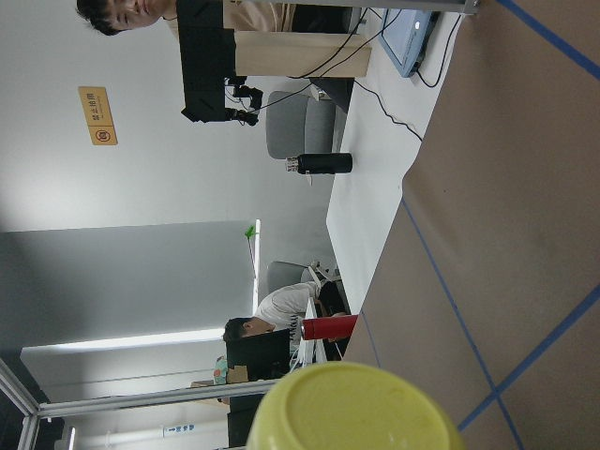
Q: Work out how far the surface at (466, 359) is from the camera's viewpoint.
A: It's roughly 0.67 metres from the lens.
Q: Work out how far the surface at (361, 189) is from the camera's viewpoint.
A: It's roughly 1.42 metres from the lens.
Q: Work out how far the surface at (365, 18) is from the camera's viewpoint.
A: It's roughly 1.29 metres from the lens.
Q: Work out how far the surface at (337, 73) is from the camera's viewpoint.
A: It's roughly 1.30 metres from the lens.
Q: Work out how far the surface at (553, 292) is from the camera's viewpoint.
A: It's roughly 0.48 metres from the lens.
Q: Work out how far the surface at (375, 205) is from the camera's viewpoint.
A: It's roughly 1.30 metres from the lens.
